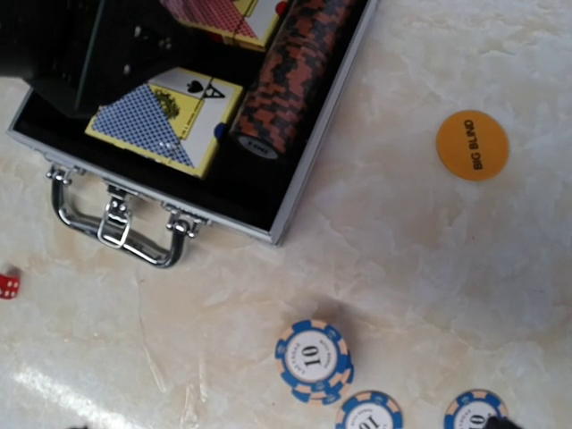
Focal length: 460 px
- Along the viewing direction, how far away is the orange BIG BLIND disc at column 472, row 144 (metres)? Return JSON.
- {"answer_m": 0.285}
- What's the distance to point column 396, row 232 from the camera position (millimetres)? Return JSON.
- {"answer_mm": 280}
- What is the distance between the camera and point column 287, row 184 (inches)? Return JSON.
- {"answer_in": 10.6}
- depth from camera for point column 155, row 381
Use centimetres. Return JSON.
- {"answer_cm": 27.3}
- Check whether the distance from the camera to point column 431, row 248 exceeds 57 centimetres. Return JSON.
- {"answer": false}
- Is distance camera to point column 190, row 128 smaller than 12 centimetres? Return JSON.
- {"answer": false}
